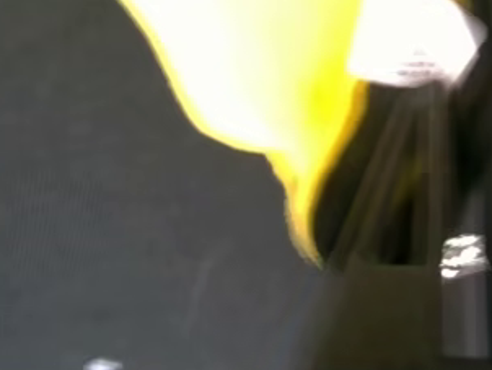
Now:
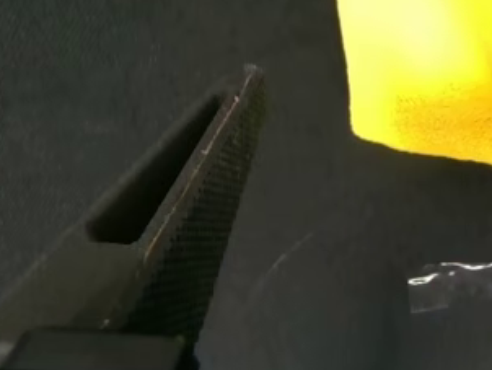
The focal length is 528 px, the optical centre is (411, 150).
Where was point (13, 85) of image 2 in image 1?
out of view
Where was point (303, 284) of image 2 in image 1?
[241, 289]
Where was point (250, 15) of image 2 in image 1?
out of view
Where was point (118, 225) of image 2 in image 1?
on the gripper
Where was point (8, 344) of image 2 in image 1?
on the gripper
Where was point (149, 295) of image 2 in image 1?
on the gripper
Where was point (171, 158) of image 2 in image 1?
on the gripper
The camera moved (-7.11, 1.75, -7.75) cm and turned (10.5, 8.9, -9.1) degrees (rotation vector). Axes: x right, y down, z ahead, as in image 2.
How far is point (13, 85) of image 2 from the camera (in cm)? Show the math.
Match in image 1: out of view, so can't triangulate
Estimated depth ≈ 23.7 cm
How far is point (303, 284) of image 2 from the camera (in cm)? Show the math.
Match in image 1: (241, 289)
Lens distortion: small
Without the rotation = (241, 289) rotated by (-10.5, -8.9, 9.1) degrees = (98, 372)
Disparity in x = 98 - 303 = -205 px
Pixels from centre = 98 - 411 = -313 px
Depth = (focal length · move right - pixels from centre · move ahead) / disparity = (528 · (-7.11) - (-313) · (-7.75)) / (-205) = (-3754.08 - 2425.75) / (-205) = -6179.83 / (-205) = 30.1 cm
